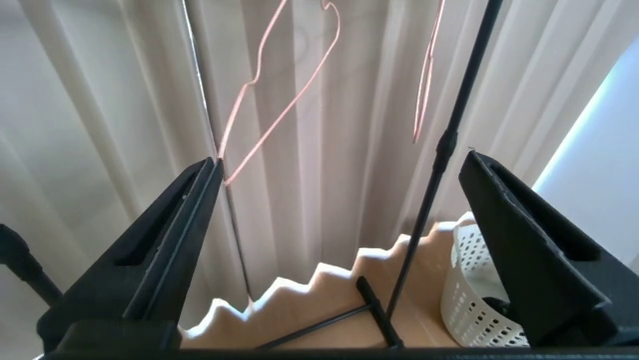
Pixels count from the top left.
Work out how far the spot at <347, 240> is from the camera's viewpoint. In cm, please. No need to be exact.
125cm
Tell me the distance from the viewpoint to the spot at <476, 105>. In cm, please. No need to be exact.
103cm
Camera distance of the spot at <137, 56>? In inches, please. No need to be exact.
24in
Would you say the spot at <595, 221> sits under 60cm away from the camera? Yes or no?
No
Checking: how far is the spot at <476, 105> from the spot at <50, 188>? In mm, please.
1161mm
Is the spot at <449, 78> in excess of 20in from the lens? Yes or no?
Yes
